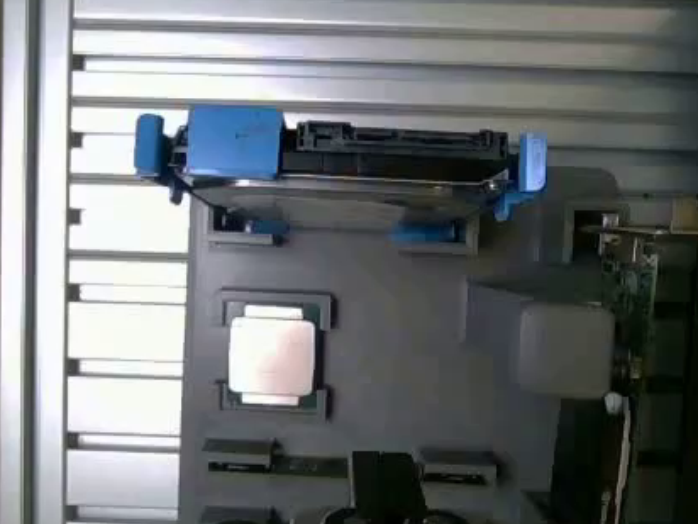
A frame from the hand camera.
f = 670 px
Would a 20 mm slot accommodate the square silver processor chip @ (271, 350) widthwise? Reply YES or NO.
=> NO.
